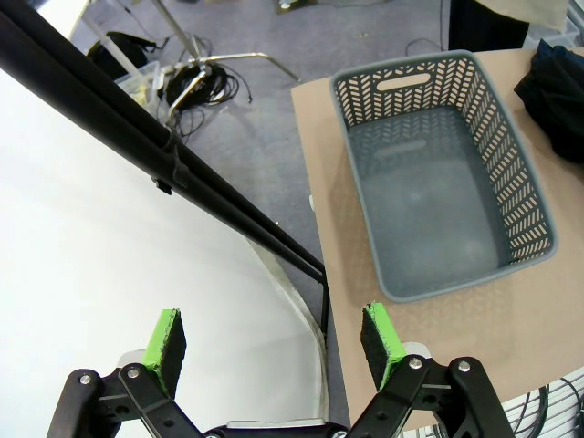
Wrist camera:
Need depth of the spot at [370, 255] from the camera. approximately 18.4 inches
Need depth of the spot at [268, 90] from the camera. approximately 67.1 inches
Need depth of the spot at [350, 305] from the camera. approximately 17.9 inches
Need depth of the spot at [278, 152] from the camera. approximately 62.2 inches
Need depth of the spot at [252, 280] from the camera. approximately 44.2 inches
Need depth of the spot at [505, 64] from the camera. approximately 19.6 inches
